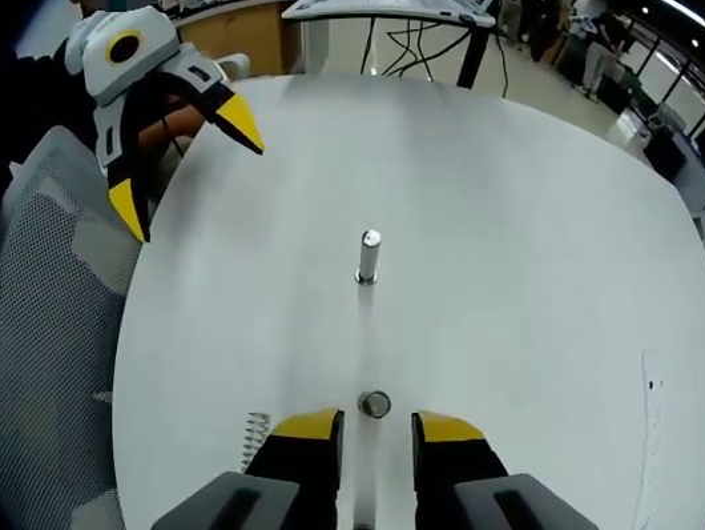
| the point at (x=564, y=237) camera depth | 25.1 centimetres. |
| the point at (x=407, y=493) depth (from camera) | 14.7 centimetres. |
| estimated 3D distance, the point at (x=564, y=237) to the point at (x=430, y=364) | 21.8 centimetres. |
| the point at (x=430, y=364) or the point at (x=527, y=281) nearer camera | The point at (x=430, y=364). |
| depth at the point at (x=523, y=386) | 18.1 centimetres. |
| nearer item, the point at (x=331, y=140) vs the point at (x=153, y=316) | The point at (x=153, y=316). |
